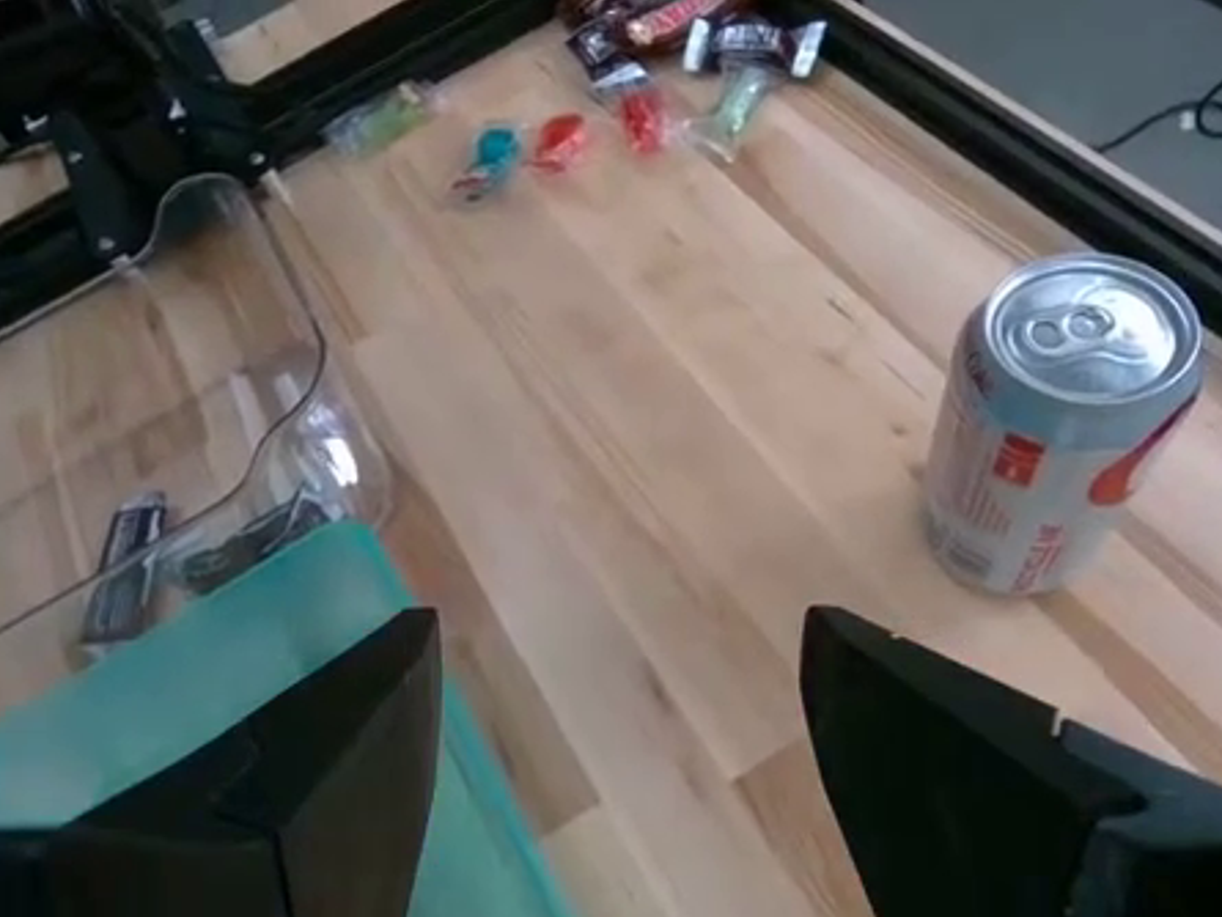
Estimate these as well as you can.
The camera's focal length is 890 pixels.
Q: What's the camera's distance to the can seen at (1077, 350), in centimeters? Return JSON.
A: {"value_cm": 24.8}
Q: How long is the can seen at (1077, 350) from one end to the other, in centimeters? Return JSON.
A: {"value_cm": 12.6}
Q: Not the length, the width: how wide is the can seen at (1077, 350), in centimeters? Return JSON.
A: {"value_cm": 6.5}
